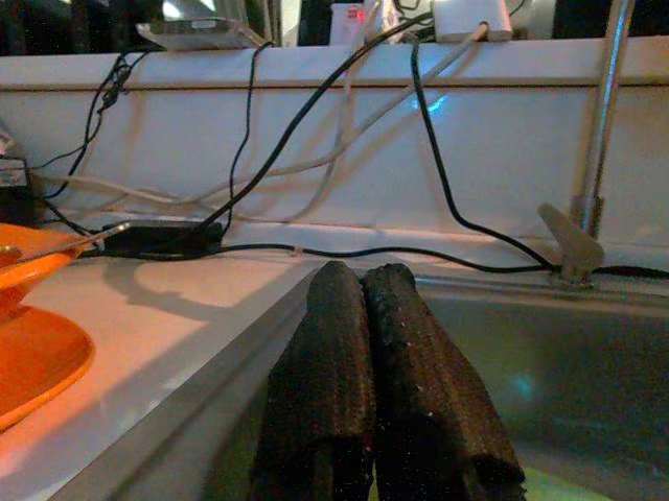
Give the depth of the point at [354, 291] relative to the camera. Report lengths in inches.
3.3

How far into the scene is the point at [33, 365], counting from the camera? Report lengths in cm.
23.4

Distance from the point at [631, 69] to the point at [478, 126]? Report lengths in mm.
143

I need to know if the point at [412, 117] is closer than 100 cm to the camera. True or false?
true

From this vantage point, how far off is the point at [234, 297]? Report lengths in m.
0.363

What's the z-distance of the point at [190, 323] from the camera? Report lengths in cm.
30.9

